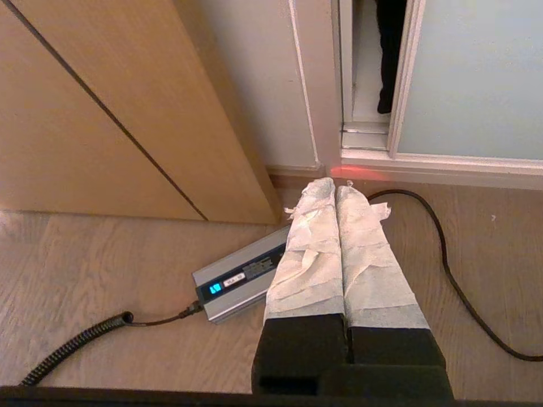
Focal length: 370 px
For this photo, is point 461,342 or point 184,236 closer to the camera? It looks like point 461,342 is nearer.
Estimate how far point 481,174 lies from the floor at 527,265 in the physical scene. Best guess: 8.0 inches.
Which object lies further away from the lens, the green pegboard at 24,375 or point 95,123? I don't see a green pegboard.
